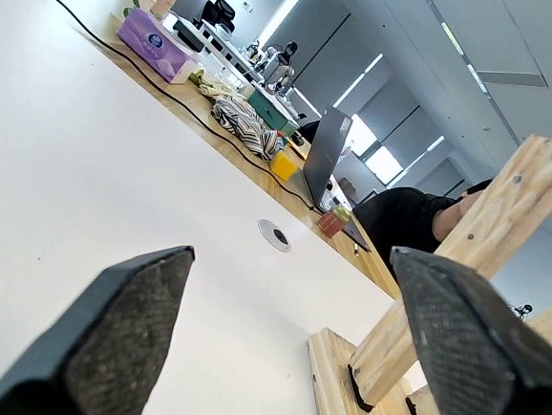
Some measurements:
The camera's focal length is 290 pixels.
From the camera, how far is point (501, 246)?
The camera is 18.4 centimetres from point (501, 246).
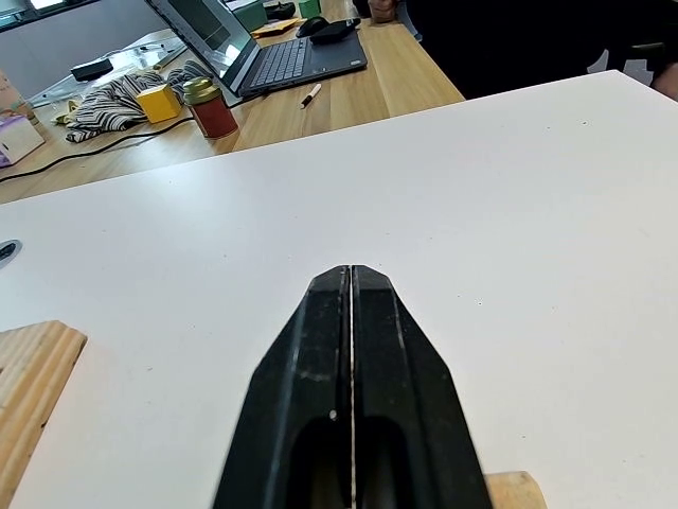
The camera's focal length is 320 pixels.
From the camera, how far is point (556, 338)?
The camera is 16.4 centimetres from point (556, 338).
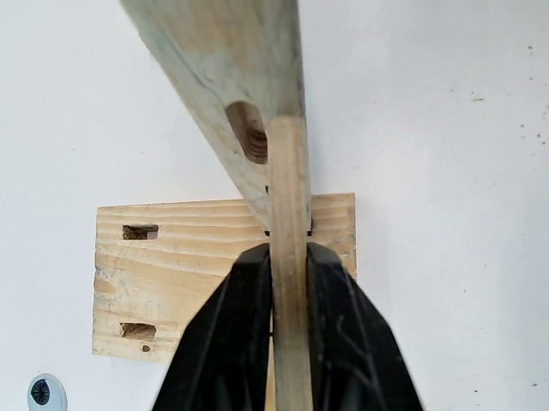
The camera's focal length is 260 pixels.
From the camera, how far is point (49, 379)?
The camera is 27.2 centimetres from point (49, 379).
